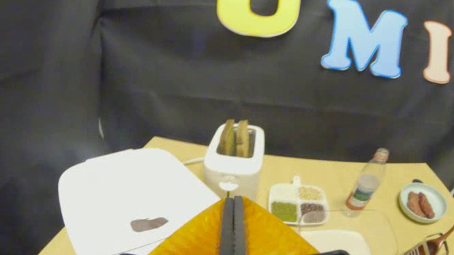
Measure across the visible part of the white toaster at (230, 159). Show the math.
Physical size ~ 14.0 cm
Edge pixels: (204, 156), (262, 164)
Apparent size = sqrt((262 - 204)**2 + (164 - 156)**2) = 59 px
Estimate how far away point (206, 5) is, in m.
0.741
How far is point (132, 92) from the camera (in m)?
0.881
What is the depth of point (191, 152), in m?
0.855
